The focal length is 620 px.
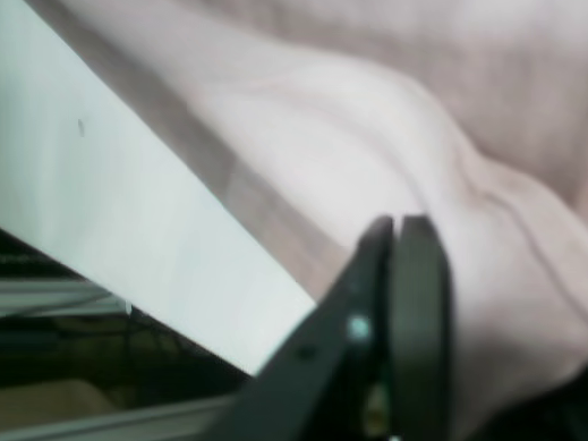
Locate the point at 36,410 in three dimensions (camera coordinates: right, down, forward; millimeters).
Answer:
(-377, 292, 1028)

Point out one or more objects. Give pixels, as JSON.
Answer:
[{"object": "T-shirt", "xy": [533, 270]}]

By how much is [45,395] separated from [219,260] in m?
0.827

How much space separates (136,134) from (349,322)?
345mm

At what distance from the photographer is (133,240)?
40.4 centimetres

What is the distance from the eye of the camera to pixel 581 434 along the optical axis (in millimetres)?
63

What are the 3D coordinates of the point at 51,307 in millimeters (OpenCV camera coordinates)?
(-377, 146, 1112)

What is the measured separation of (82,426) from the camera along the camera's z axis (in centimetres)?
33.9

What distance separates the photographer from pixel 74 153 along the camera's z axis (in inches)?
18.81

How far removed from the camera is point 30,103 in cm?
55.0

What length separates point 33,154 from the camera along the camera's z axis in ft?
1.762

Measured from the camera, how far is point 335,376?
0.264ft

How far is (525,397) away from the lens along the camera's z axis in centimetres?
7.7
